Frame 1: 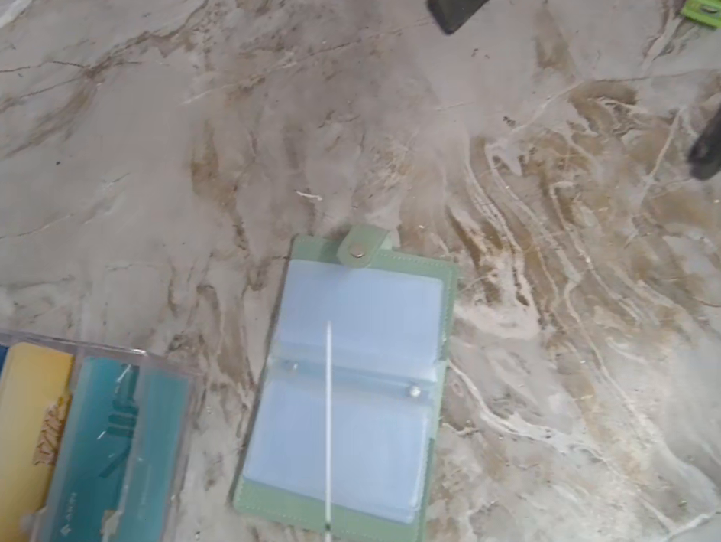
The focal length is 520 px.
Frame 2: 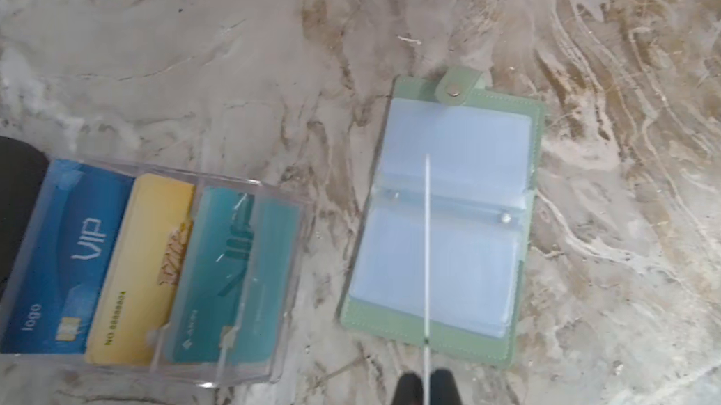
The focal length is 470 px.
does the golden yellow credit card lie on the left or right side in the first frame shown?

Left.

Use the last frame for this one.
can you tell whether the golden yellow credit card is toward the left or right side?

Left.

